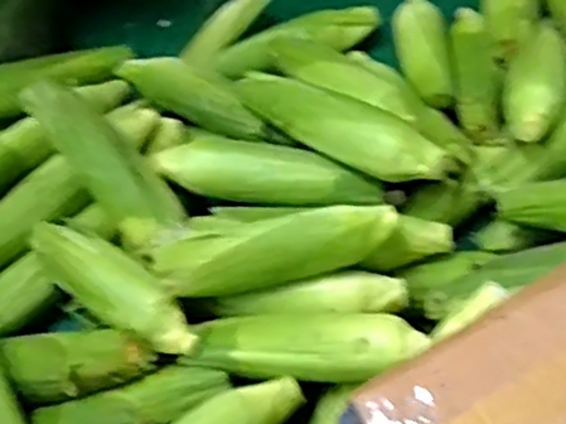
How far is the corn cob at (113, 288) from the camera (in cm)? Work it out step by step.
Edges: (33, 227), (193, 347)
Real size ≈ 17.1 cm
Size in pixels = √((193 - 33)² + (347 - 227)²) = 200 px
Focal length ≈ 830 px
Distance = focal length × real size / size in pixels = 830 × 17.1 / 200 = 71.0 cm
